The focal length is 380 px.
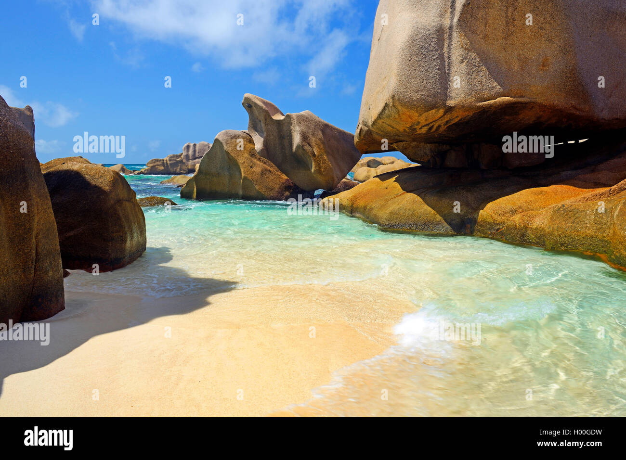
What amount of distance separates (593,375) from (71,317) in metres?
3.37

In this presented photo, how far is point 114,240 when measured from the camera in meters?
4.38

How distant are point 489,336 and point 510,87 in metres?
4.91

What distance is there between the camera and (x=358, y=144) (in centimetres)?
988

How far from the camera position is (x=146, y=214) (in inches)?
398

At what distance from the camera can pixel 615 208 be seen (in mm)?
4582

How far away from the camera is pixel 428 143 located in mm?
8734

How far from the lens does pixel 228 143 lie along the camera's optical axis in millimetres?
13406

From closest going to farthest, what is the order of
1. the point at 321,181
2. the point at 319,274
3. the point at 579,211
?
the point at 319,274, the point at 579,211, the point at 321,181

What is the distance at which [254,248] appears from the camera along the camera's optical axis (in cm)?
571

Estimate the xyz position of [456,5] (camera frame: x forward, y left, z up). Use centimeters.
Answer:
(586, -223, 349)

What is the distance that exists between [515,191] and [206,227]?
5846 mm

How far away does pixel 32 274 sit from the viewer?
2547 millimetres

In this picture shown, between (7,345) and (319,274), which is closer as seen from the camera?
(7,345)

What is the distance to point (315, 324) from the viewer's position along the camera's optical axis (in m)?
2.77

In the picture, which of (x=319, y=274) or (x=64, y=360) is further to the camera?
(x=319, y=274)

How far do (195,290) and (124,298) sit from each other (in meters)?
0.61

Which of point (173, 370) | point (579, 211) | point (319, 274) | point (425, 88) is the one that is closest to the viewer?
point (173, 370)

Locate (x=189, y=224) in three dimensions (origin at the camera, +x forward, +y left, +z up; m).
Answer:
(8.16, 2.67, 0.11)

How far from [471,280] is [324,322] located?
1839 mm

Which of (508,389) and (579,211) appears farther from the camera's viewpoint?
(579,211)

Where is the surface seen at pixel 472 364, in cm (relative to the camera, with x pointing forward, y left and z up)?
(224, -95, -80)

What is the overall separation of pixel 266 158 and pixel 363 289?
11.0 metres
